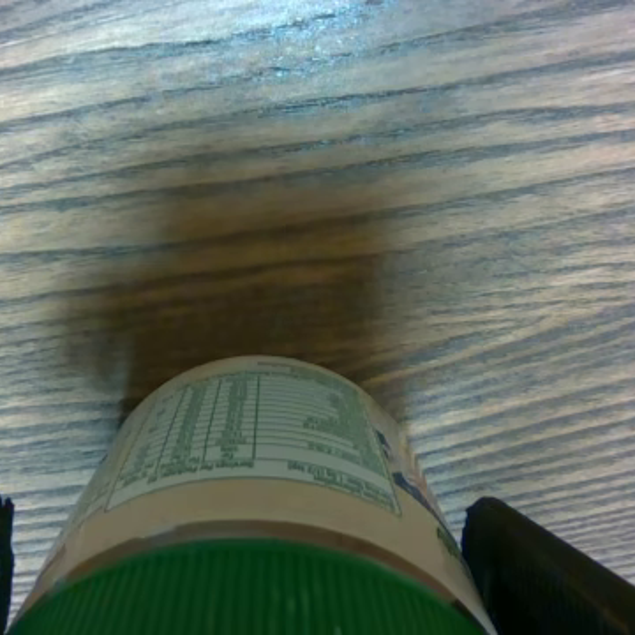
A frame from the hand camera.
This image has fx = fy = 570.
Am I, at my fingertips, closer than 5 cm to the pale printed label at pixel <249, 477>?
Yes.

